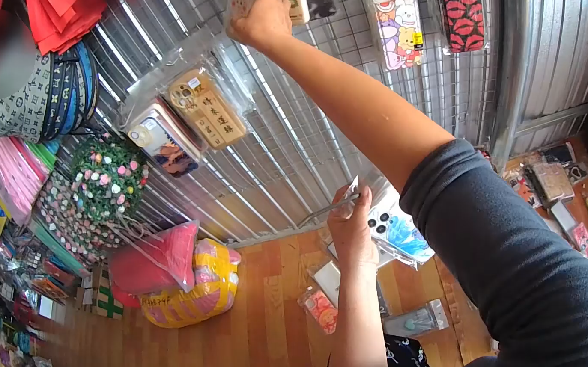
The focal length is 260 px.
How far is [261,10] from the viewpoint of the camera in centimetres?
28.0

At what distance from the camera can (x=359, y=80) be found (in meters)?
0.23

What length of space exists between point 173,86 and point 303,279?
77.8cm

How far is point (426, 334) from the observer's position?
63.7cm

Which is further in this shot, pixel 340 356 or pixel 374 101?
pixel 340 356

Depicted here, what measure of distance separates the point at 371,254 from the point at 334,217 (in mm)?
70

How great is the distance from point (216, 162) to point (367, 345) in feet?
2.03

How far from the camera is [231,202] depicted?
90.8 cm

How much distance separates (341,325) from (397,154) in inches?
9.11

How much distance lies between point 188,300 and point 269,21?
942mm

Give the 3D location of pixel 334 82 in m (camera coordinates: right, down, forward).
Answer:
(0.038, -0.101, 0.247)

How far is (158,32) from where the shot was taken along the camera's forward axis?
0.44 m

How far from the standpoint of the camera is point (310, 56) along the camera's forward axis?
262 millimetres

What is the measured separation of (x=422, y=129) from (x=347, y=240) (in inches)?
6.92

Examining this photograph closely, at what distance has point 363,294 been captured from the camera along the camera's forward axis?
0.31 meters

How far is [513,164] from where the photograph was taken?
30.16 inches

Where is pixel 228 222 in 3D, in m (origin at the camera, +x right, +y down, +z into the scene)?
(-0.259, 0.150, 1.008)

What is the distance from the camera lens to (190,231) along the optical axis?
93.6cm

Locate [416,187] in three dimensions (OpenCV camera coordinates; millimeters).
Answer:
(103, 3, 205)
